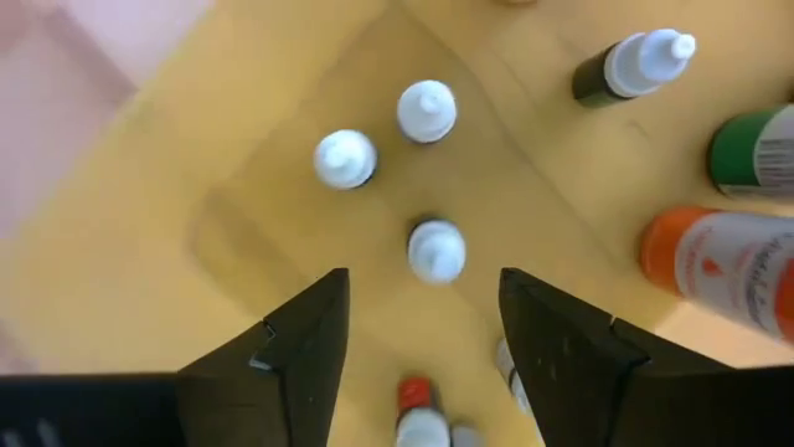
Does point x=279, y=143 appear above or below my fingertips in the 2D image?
above

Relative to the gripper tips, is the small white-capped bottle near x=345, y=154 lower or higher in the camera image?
higher

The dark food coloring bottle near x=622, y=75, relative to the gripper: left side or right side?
right

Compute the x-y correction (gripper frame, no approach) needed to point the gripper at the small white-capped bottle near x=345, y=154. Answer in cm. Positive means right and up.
[-2.4, 3.3]

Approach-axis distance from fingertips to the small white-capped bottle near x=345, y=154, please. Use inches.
0.7

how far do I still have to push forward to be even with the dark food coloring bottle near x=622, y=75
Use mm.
32

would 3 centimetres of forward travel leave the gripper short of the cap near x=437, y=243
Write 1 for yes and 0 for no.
0

